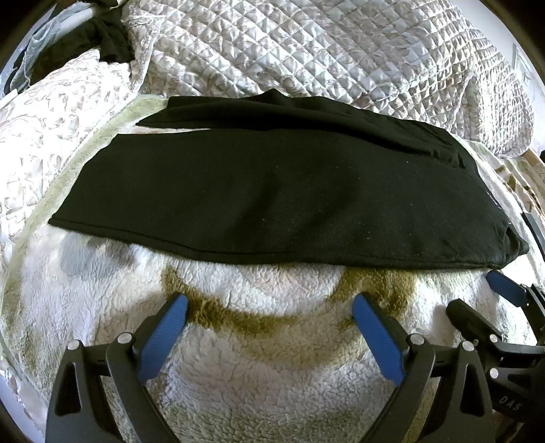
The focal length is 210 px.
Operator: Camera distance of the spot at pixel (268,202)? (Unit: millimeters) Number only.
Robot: 148
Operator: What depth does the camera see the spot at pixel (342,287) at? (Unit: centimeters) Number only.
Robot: 11
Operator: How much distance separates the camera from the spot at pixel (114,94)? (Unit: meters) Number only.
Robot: 0.24
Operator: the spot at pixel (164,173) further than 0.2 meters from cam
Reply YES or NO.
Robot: NO.
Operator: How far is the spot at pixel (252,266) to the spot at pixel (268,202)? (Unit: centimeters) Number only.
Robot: 5
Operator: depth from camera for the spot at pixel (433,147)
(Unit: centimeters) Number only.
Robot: 23
